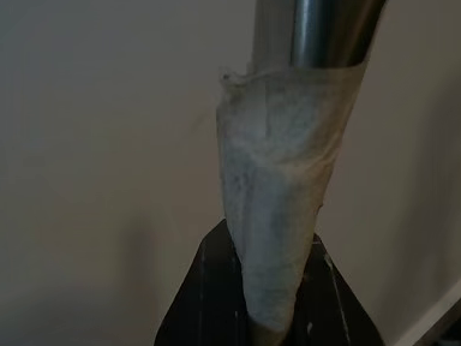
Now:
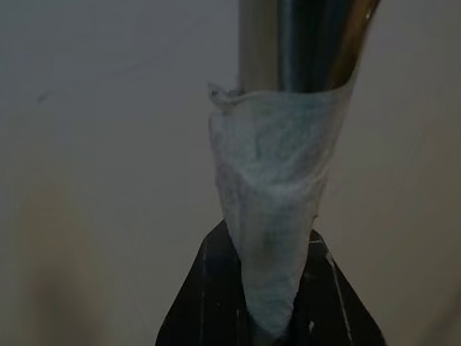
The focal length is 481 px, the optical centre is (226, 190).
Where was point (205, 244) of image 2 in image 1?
on the gripper
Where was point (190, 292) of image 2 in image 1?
on the gripper
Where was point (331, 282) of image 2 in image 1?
on the gripper
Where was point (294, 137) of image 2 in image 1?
moved
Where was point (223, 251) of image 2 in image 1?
on the gripper
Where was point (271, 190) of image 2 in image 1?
moved
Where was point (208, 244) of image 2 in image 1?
on the gripper
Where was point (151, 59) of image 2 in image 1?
out of view
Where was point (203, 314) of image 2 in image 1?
on the gripper
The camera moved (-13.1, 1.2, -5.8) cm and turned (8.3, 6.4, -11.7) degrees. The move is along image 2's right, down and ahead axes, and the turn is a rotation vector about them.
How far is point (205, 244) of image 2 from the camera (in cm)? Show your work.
Same point in image 1: it moves with the camera, so can't triangulate
Depth by eye: about 8.3 cm
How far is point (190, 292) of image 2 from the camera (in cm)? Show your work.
Same point in image 1: it moves with the camera, so can't triangulate
Depth by eye: about 7.7 cm
